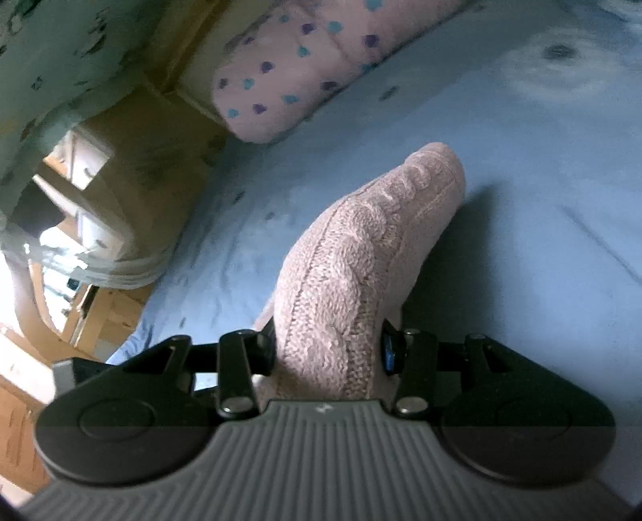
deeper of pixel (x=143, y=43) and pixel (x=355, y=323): Pixel (x=143, y=43)
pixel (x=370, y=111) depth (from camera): 0.57 meters
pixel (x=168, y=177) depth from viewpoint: 1.29 meters
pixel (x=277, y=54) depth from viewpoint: 0.71 meters
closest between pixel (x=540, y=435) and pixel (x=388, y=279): Pixel (x=540, y=435)
